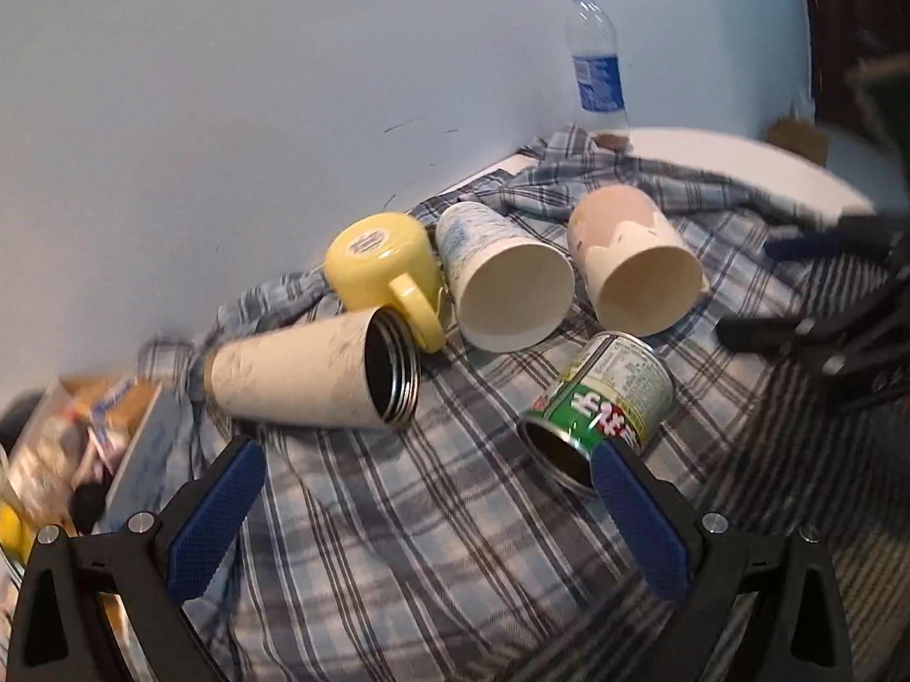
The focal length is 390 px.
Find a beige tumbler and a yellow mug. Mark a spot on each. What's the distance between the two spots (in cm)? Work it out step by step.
Beige tumbler: at (346, 370), depth ≈ 22.8 cm
Yellow mug: at (382, 260), depth ≈ 27.5 cm
Gap across the image ≈ 7.4 cm
Depth gap = 27.5 − 22.8 = 4.7 cm
Total distance = √(gap across the image² + depth gap²) = √(7.4² + 4.7²) = 8.8 cm
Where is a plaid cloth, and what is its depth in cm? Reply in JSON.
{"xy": [417, 575], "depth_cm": 19.3}
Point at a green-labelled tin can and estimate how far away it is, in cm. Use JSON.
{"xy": [615, 390], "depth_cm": 17.5}
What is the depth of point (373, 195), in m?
0.47
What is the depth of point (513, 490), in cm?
21.8
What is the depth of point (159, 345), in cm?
37.3
